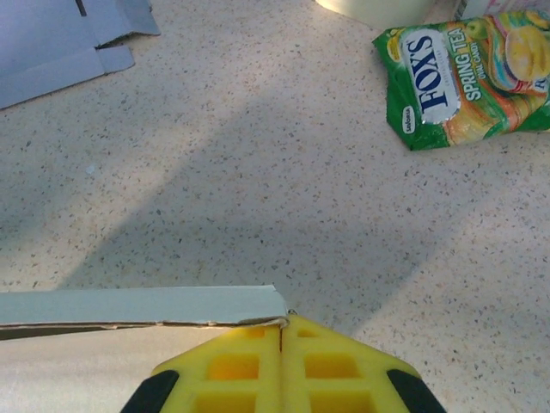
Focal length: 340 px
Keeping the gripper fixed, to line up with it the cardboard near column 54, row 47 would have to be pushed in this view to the right.
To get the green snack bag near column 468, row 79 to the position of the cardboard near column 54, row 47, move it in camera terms 0.360 m to the left, 0.046 m up and 0.042 m forward.
